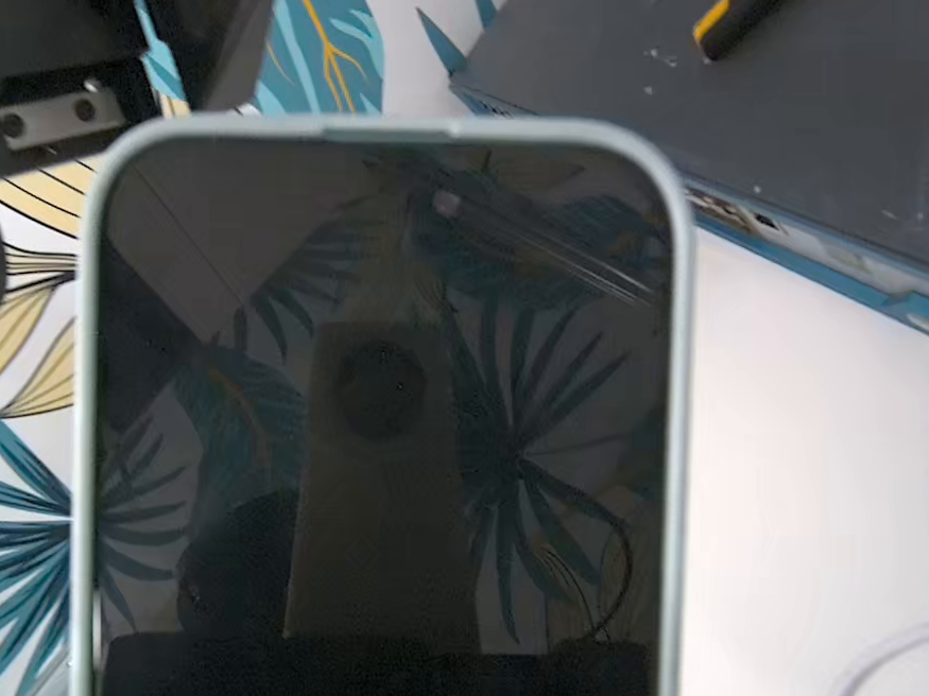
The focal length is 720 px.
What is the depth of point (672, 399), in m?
0.085
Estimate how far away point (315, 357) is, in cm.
8.5
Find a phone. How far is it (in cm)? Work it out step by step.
Location: (390, 311)
Edge pixels: (77, 585), (677, 597)
Span in pixels = sqrt((677 - 77)**2 + (597 - 585)**2) = 600 px
True span ~ 7.2 cm
Depth = focal length * true span / span in pixels = 720 * 7.2 / 600 = 8.6 cm
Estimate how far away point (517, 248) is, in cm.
8.4
